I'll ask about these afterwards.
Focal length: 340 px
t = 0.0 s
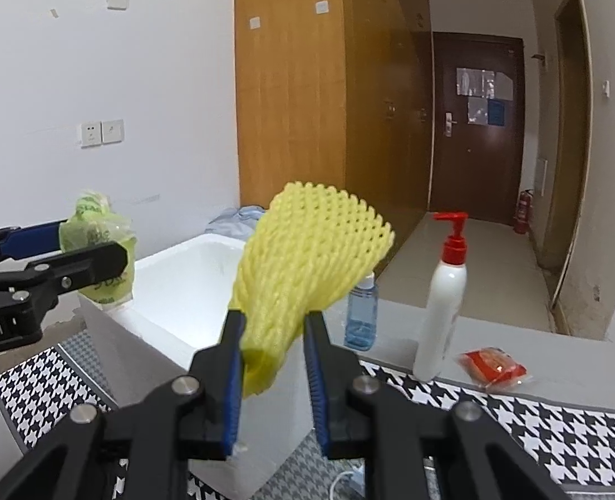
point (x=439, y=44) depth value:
119.0 inches
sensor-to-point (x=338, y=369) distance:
3.5 inches
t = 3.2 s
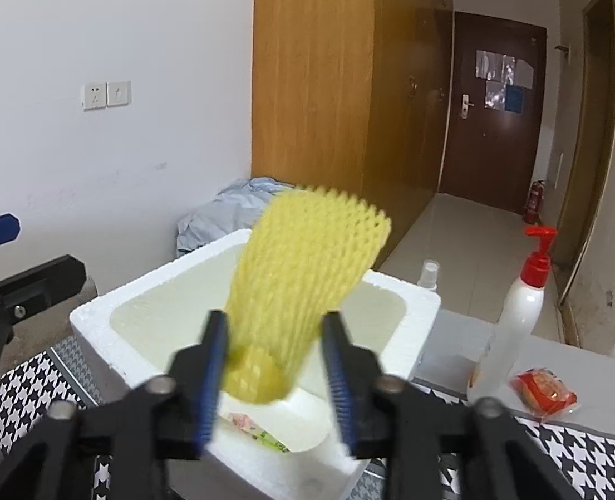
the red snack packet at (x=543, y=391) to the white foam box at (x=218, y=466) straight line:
14.4 inches
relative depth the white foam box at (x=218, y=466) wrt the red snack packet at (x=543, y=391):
-7.2 inches
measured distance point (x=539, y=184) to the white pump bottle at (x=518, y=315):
137.6 inches
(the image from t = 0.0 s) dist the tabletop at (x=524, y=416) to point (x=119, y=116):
53.8 inches
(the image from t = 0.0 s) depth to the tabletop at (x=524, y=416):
11.8 inches
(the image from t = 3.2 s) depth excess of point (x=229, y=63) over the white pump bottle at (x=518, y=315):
40.3 inches
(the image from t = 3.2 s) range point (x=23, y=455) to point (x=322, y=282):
4.1 inches
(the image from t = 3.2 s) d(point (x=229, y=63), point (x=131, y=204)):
28.8 inches
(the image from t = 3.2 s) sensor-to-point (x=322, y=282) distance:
4.6 inches
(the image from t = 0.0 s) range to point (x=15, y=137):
28.1 inches
